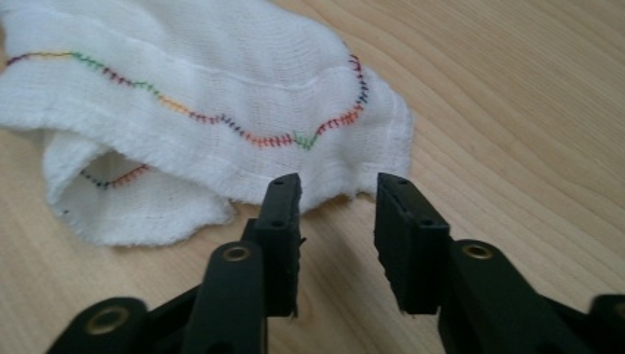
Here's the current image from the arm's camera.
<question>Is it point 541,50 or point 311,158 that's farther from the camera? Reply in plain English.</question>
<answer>Point 541,50, I'd say.</answer>
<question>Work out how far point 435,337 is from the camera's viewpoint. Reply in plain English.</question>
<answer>Roughly 11.5 centimeters.</answer>
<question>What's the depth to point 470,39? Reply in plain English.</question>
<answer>17.6 centimeters from the camera.</answer>
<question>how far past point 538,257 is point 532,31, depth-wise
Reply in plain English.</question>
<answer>Around 5.4 centimeters deeper.</answer>
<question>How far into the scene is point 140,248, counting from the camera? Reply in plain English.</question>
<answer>Approximately 11.8 centimeters.</answer>
